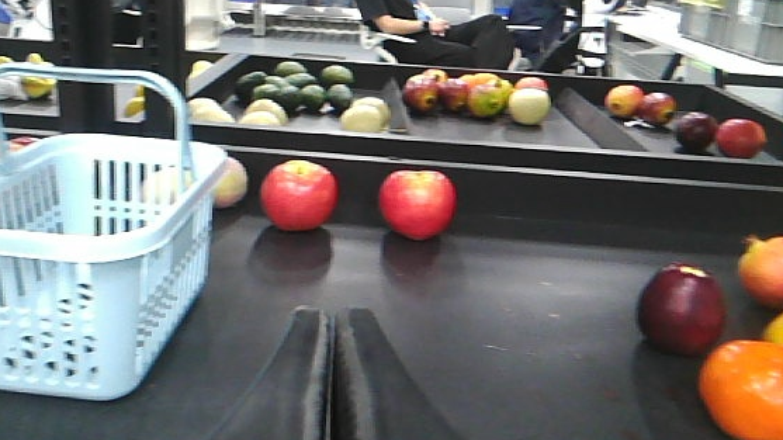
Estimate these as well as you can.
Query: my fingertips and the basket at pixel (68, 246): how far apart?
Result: approximately 40.5 cm
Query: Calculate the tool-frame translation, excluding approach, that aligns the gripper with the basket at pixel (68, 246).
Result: left: 17.8 cm, down: 14.1 cm
